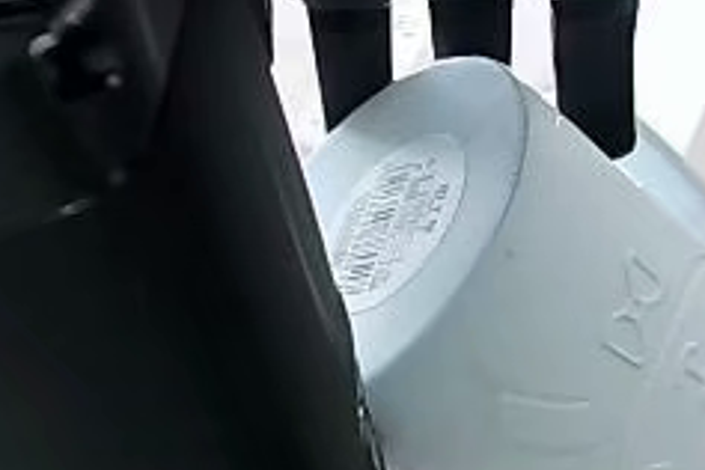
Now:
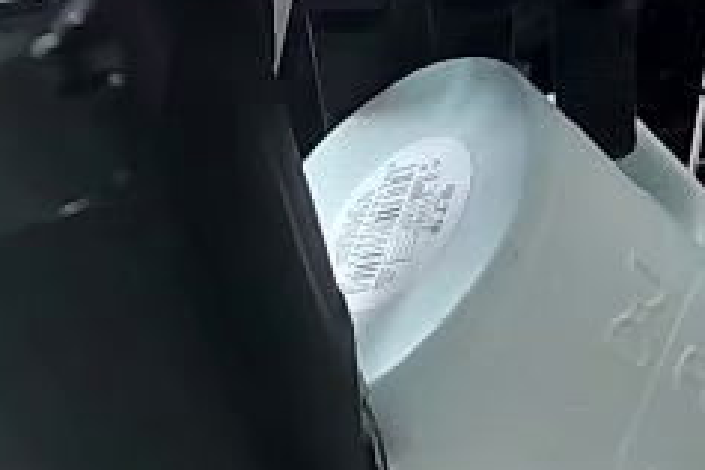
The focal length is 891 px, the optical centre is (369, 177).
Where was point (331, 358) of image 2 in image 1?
on the gripper
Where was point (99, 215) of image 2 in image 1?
on the gripper
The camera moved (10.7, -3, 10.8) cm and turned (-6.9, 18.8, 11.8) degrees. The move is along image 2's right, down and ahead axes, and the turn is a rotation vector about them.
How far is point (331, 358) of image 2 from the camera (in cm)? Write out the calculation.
Same point in image 1: it moves with the camera, so can't triangulate
Estimated depth ≈ 7.3 cm
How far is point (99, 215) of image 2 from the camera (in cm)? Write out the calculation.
Same point in image 1: it moves with the camera, so can't triangulate
Estimated depth ≈ 5.6 cm
